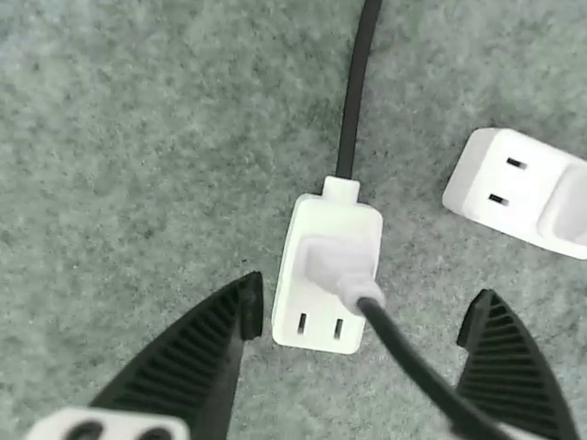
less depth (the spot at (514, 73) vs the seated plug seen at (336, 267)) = The seated plug seen at (336, 267)
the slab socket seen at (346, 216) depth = 13.0 centimetres
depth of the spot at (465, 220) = 14.9 centimetres
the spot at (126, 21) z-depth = 13.3 centimetres
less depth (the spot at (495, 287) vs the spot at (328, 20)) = The spot at (328, 20)
